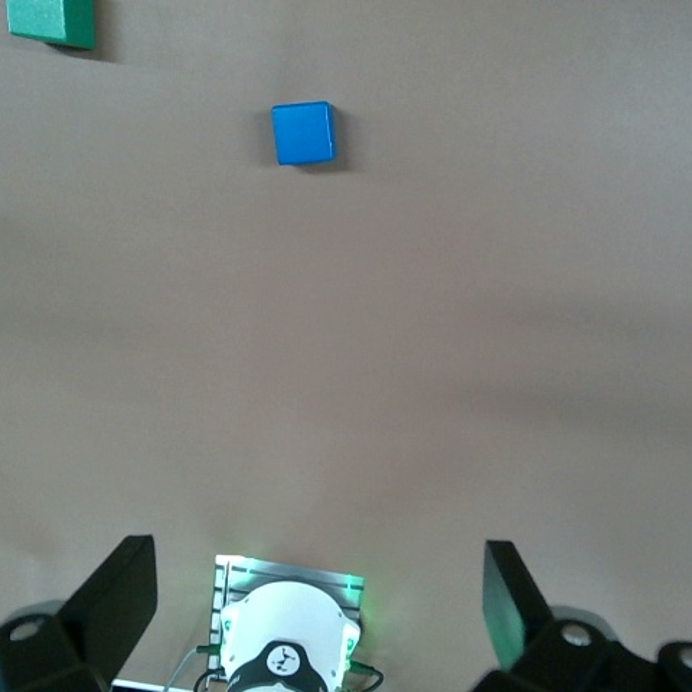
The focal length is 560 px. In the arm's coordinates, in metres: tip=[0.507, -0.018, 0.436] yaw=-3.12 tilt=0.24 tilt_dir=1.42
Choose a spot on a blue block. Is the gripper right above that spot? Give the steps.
Blue block: pixel (306, 137)
Going straight down, the gripper lands at: (364, 260)
Gap right in the image ≈ -0.049 m
Gap up in the image ≈ 0.119 m
Image right, in the arm's axes = (cos(yaw), sin(yaw)) = (cos(-3.12), sin(-3.12)) = (-1.000, -0.022)
Image up, in the arm's axes = (-sin(yaw), cos(yaw)) = (0.022, -1.000)
Move = gap right × image right + gap up × image up = -0.049 × (-1.000, -0.022) + 0.119 × (0.022, -1.000) = (0.052, -0.118) m
Target = tip + move = (0.507, -0.018) + (0.052, -0.118) = (0.559, -0.136) m
Distance to move = √(0.052² + (-0.118)²) = 0.129 m
Lined up (within 0.02 m)? 0.129 ≥ 0.02, so no
